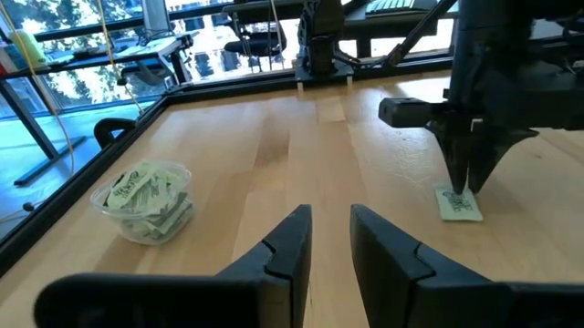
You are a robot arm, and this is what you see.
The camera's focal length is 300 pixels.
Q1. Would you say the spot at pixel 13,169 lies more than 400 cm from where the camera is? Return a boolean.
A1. false

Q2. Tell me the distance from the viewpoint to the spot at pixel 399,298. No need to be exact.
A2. approx. 6 cm

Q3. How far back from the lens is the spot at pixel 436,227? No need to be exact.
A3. approx. 28 cm

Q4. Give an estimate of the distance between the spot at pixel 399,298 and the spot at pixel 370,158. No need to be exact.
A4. approx. 34 cm

